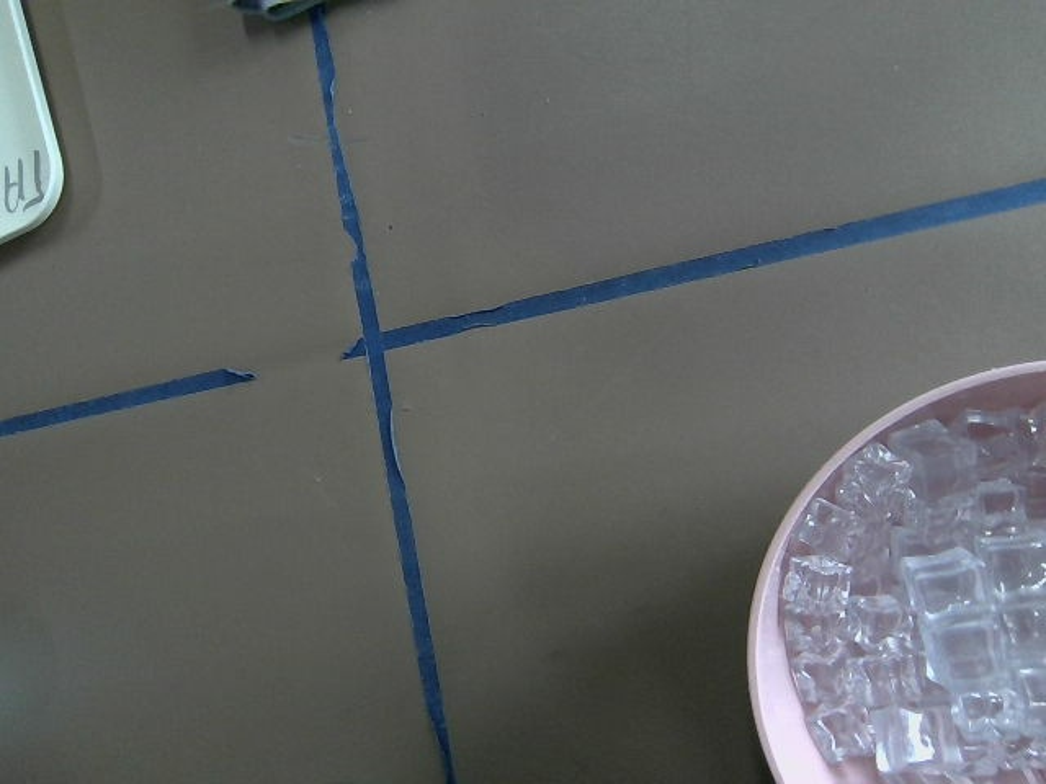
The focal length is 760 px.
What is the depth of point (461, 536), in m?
0.39
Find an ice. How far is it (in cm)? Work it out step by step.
Position in the image: (942, 458)
Opposite edges: (912, 466), (974, 444)
Size in the image = sqrt((974 - 912)**2 + (466 - 444)**2) = 66 px
True size ~ 2.4 cm
Distance from the camera = focal length * true size / size in the image = 760 * 2.4 / 66 = 27.6 cm
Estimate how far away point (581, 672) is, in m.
0.37
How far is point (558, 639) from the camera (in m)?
0.38
